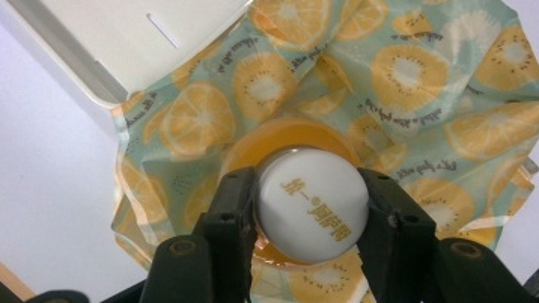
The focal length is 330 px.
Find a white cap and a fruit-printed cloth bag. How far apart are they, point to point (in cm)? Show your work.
White cap: at (313, 192), depth: about 9.4 cm
Fruit-printed cloth bag: at (411, 73), depth: about 20.7 cm
Difference across the image: about 10.5 cm
Depth difference = 20.7 - 9.4 = 11.3 cm
Straight-line distance = sqrt(difference across the image^2 + depth difference^2) = sqrt(10.5^2 + 11.3^2) = 15.4 cm
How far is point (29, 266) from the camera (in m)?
0.258
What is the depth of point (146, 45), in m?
0.258
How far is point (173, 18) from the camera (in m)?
0.259
